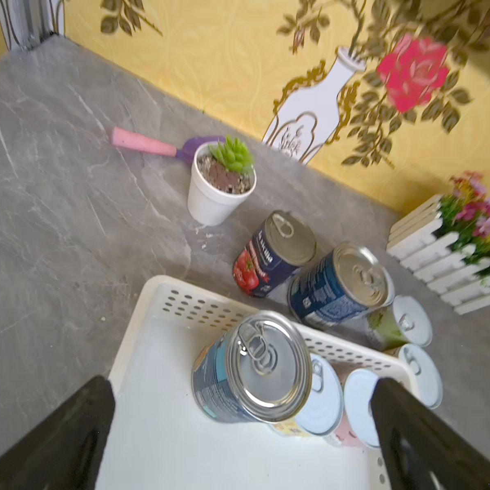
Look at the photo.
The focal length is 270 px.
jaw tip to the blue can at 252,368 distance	15cm
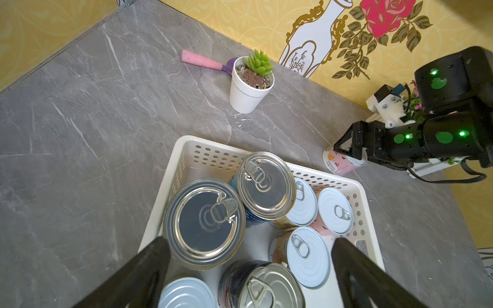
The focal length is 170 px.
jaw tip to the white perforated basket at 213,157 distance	20cm
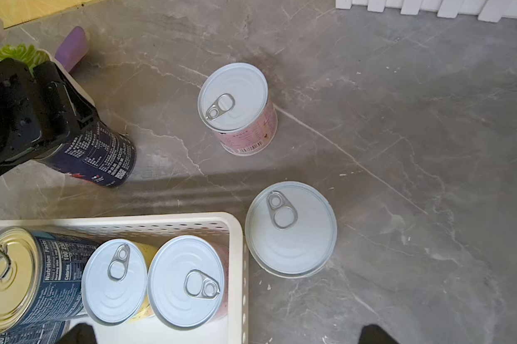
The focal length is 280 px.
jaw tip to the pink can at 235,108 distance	23cm
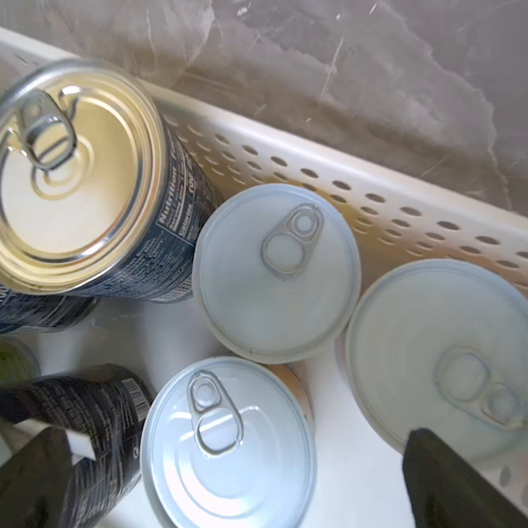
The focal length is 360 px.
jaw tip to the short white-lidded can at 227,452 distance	7cm
